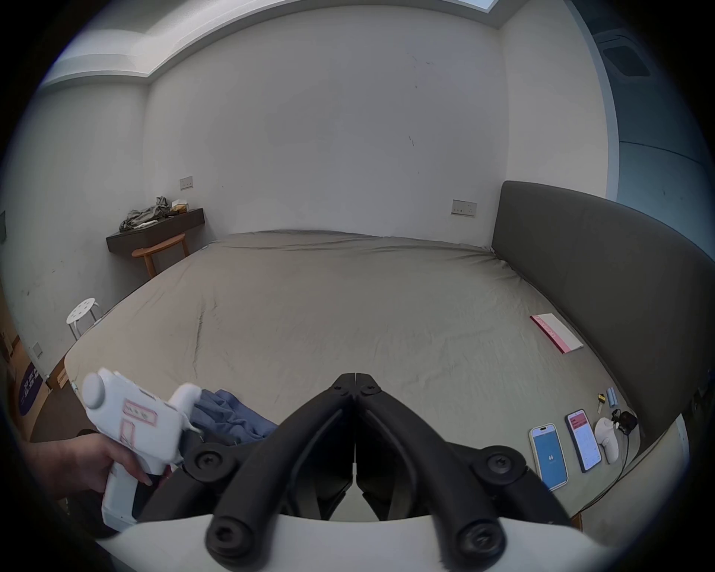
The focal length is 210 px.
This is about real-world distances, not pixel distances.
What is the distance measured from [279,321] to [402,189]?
1.09 meters

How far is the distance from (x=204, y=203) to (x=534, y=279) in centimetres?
232.1

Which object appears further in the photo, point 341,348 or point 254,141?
point 254,141

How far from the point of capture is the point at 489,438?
28.2cm

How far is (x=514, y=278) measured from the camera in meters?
0.90

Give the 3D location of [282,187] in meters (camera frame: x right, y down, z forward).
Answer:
(-0.514, -0.675, 1.291)

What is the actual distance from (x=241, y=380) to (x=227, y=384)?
0.04 m

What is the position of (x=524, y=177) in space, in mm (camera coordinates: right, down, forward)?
(991, -651, 888)

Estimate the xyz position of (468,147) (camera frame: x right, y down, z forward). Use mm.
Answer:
(706, -886, 1041)

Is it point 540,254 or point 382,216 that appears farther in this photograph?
point 382,216

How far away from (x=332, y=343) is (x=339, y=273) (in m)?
0.40

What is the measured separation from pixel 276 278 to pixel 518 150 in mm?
1566

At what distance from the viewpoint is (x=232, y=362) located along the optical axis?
0.43 m

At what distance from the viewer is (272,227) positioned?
1432mm

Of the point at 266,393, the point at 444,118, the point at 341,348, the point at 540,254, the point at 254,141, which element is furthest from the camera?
the point at 254,141

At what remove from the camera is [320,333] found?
0.55m

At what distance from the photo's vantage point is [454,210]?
1251 millimetres

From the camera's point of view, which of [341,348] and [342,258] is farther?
[342,258]

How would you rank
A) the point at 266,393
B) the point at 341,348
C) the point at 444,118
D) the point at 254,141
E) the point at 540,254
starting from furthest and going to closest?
1. the point at 254,141
2. the point at 444,118
3. the point at 540,254
4. the point at 341,348
5. the point at 266,393

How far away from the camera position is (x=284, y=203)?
1343 millimetres

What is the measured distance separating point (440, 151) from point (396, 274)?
0.89 m

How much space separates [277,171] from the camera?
1236mm

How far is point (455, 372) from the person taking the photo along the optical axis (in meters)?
0.43
